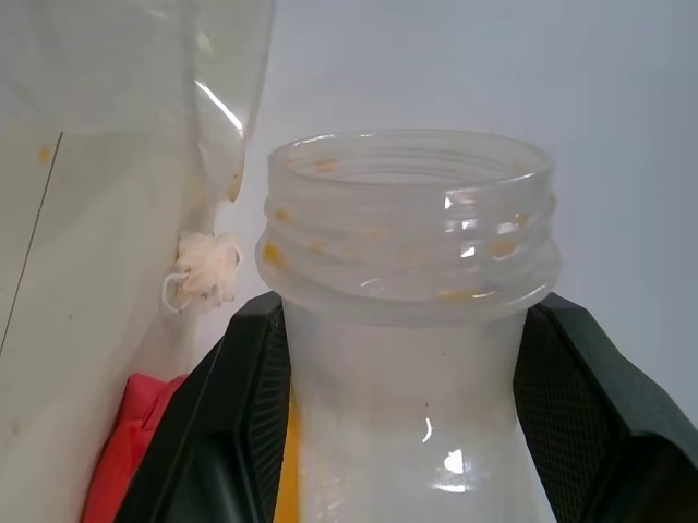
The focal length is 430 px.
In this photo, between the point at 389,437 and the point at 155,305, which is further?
the point at 155,305

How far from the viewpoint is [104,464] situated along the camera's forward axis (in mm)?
395

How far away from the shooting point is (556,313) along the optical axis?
7.4cm

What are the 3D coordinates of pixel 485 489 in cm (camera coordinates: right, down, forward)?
(2.9, 4.7, 8.7)

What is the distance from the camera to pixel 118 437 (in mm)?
403

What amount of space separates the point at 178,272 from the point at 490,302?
49.9 centimetres

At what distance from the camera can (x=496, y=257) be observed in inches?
2.85

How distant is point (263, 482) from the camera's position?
66mm

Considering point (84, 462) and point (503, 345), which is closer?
point (503, 345)

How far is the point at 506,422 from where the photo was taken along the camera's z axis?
0.284ft

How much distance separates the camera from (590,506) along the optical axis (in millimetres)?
63

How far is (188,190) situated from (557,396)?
52.6 centimetres

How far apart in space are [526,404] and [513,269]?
2.7cm

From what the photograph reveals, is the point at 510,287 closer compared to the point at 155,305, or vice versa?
the point at 510,287

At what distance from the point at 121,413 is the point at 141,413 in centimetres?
2.3

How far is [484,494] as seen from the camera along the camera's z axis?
8.7cm

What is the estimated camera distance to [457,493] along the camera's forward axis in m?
0.09

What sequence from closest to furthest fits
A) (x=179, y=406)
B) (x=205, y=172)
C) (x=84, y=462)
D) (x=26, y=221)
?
(x=179, y=406) → (x=26, y=221) → (x=84, y=462) → (x=205, y=172)

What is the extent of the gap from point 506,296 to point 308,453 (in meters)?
0.05

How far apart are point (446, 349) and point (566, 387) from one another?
0.02 m

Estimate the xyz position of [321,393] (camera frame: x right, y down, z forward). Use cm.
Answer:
(-0.4, 2.6, 8.3)

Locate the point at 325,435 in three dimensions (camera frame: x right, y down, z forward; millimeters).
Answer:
(-3, 35, 87)

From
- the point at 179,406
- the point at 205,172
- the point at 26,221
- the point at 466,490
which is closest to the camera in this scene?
the point at 179,406
